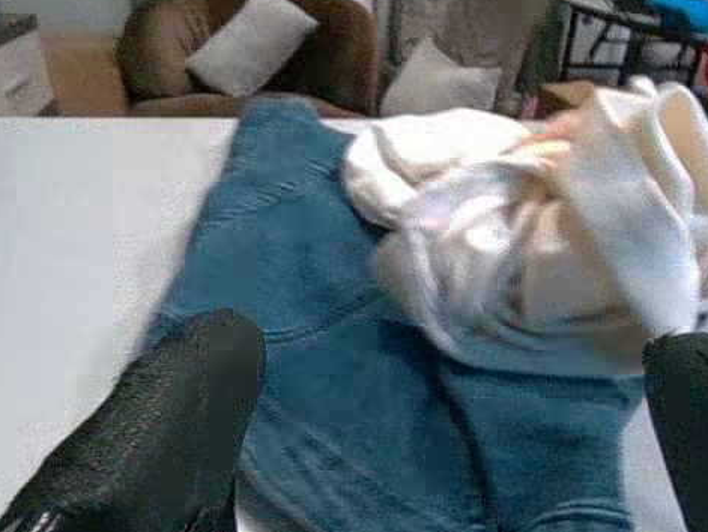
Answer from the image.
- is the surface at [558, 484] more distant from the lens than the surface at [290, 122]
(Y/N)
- N
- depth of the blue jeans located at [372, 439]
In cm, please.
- 21.8 cm
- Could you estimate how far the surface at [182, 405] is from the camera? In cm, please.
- 7.1 cm
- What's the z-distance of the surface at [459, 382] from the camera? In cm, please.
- 22.7 cm
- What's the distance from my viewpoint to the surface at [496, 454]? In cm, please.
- 19.3 cm
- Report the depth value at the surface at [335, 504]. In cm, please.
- 19.9 cm
